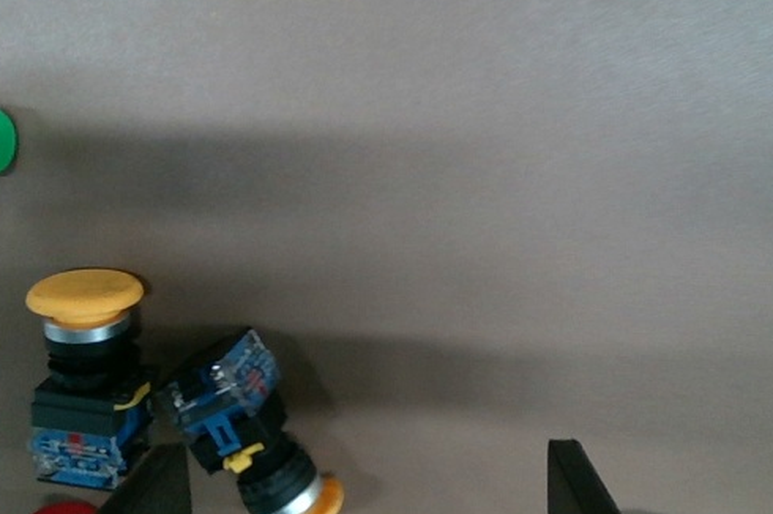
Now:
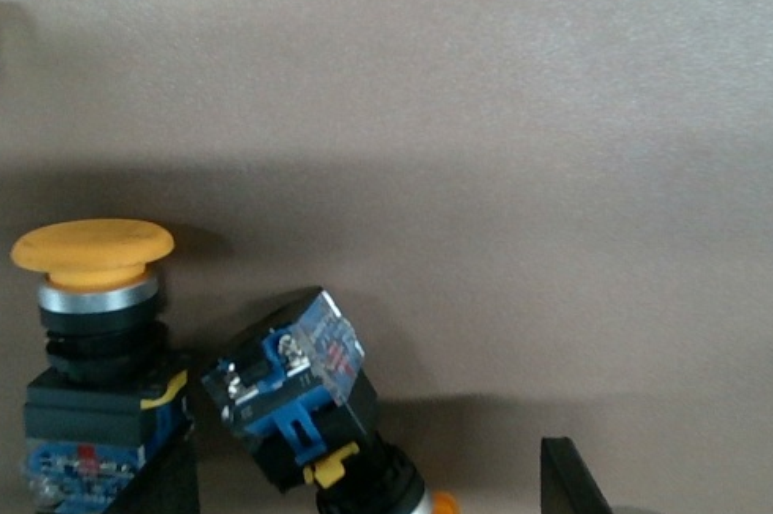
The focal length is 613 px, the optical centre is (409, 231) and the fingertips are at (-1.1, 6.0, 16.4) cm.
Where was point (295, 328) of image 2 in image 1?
[222, 362]
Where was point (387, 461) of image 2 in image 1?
[286, 456]
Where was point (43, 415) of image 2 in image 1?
[44, 411]
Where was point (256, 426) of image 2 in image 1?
[193, 427]
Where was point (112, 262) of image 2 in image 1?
[96, 310]
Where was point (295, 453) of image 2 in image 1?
[219, 448]
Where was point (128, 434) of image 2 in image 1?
[104, 427]
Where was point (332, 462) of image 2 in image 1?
[243, 455]
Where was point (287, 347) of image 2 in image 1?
[217, 374]
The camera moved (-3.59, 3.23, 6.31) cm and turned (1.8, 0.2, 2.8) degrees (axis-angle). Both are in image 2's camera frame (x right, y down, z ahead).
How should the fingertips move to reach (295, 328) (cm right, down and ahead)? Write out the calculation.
In image 1: (222, 362)
Lens distortion: small
With the camera's turn undone = (222, 362) rotated by (-1.8, -0.2, -2.8) degrees = (225, 392)
Disparity in x = 225 − 295 = -70 px
Pixels from centre = 225 − 409 = -184 px
Depth = (focal length × move right − pixels from centre × move ahead) ÷ disparity = (613 × (-3.59) − (-184) × 6.31) ÷ (-70) = (-2200.67 − (-1161.04)) ÷ (-70) = -1039.63 ÷ (-70) = 14.9 cm
Right of the camera = (x − centre x) × depth ÷ focal length = (295 − 409) × 14.9 ÷ 613 = -2.8 cm
Down from the camera = (y − centre y) × depth ÷ focal length = (328 − 231) × 14.9 ÷ 613 = 2.4 cm
From the fingertips = (right, down, depth) − fingertips = (-2.8, 2.4, 14.9) − (-1.1, 6.0, 16.4) = (-1.7, -3.6, -1.5) cm
Between the fingers? no
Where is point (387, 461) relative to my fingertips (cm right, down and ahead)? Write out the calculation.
In image 1: (286, 456)
Lens distortion: small
With the camera's turn undone = (286, 456) rotated by (-1.8, -0.2, -2.8) degrees = (294, 484)
Disparity in x = 294 − 387 = -93 px
Pixels from centre = 294 − 409 = -115 px
Depth = (focal length × move right − pixels from centre × move ahead) ÷ disparity = (613 × (-3.59) − (-115) × 6.31) ÷ (-93) = (-2200.67 − (-725.65)) ÷ (-93) = -1475.02 ÷ (-93) = 15.9 cm
Right of the camera = (x − centre x) × depth ÷ focal length = (387 − 409) × 15.9 ÷ 613 = -0.6 cm
Down from the camera = (y − centre y) × depth ÷ focal length = (461 − 231) × 15.9 ÷ 613 = 6.0 cm
From the fingertips = (right, down, depth) − fingertips = (-0.6, 6.0, 15.9) − (-1.1, 6.0, 16.4) = (0.5, 0.0, -0.5) cm
Between the fingers? yes
